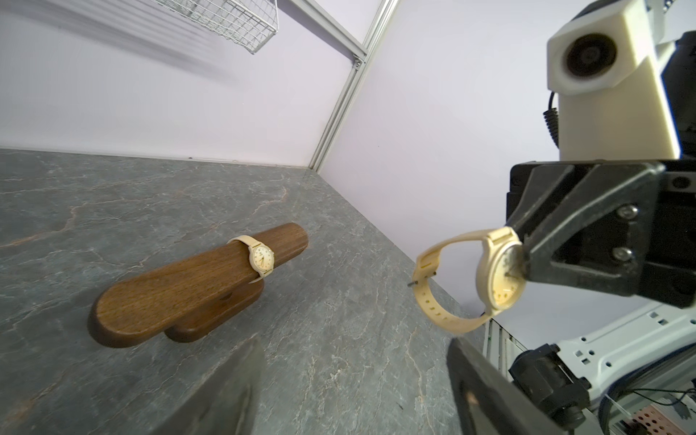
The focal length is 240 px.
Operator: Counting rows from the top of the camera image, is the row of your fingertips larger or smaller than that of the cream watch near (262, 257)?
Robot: larger
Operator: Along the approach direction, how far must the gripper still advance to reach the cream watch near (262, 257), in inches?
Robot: 7.2
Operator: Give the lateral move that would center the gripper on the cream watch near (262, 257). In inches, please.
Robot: left by 4.3
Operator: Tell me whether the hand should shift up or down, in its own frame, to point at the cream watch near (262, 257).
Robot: down
